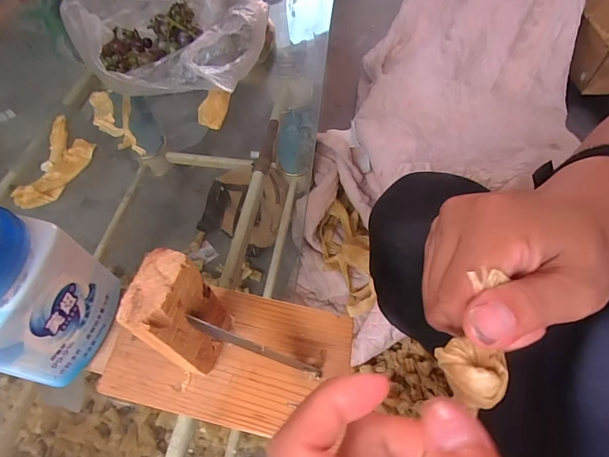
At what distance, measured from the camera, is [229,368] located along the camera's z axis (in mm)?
256

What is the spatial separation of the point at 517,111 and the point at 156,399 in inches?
37.56

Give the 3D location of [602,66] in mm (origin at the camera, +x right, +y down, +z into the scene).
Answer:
(684, -371, 869)

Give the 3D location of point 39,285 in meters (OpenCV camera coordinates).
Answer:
(-0.153, 0.033, 0.218)

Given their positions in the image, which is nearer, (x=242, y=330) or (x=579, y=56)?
(x=242, y=330)

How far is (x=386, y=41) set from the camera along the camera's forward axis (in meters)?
1.03

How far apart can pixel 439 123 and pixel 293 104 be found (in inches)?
15.95

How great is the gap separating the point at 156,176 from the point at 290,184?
1.072 ft

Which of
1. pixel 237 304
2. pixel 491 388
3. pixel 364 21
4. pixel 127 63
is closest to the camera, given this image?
pixel 491 388

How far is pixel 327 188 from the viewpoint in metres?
0.79

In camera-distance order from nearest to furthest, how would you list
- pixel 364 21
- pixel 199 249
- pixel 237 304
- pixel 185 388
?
pixel 185 388
pixel 237 304
pixel 199 249
pixel 364 21

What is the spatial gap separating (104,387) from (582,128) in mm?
1377

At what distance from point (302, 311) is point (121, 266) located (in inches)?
25.70

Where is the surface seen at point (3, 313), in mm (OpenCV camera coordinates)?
(-161, 45, 202)

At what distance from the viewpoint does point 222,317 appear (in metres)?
0.25

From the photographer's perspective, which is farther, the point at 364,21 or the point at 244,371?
the point at 364,21

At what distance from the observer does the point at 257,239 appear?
2.583 feet

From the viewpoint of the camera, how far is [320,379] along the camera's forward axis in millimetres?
249

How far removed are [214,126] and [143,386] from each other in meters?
0.28

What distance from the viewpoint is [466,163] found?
2.595 feet

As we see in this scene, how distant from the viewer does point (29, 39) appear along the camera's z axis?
122.7 cm

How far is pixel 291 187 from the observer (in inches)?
31.76

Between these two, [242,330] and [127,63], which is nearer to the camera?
[242,330]
